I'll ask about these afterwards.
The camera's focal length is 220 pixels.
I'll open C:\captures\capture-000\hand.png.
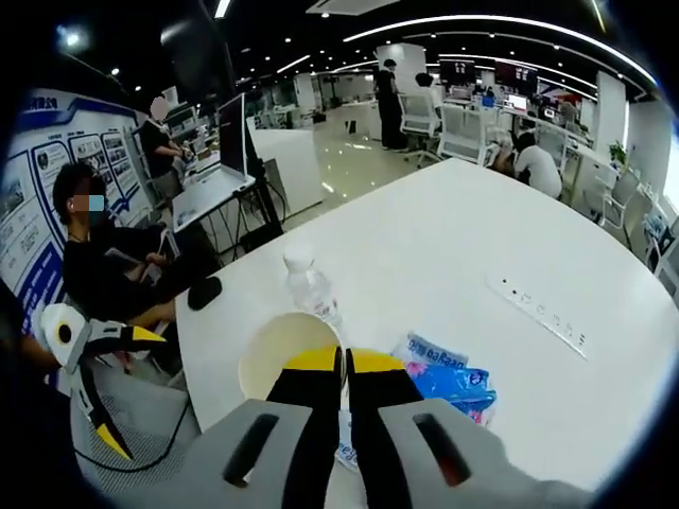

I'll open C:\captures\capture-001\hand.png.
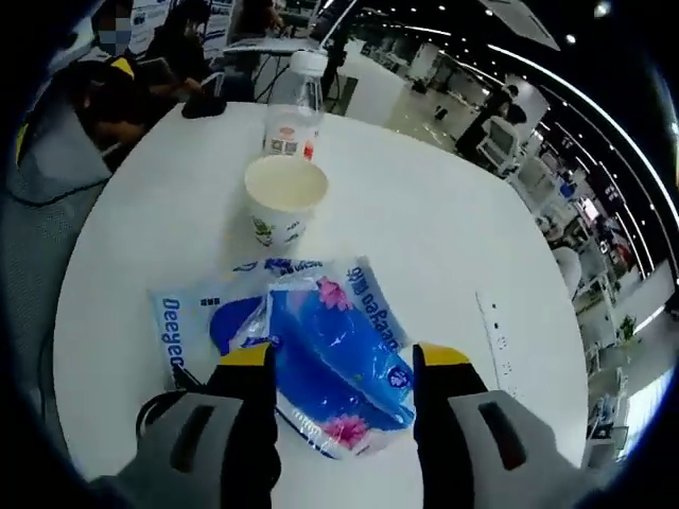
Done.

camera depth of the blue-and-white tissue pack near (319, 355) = 14 centimetres
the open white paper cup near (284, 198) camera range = 17 centimetres
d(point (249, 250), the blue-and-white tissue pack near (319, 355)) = 13 centimetres
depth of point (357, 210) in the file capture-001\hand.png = 30 centimetres
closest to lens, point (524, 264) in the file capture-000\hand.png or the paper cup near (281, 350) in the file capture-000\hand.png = the paper cup near (281, 350) in the file capture-000\hand.png
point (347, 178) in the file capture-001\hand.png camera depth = 34 centimetres
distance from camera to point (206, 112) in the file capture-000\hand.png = 331 centimetres
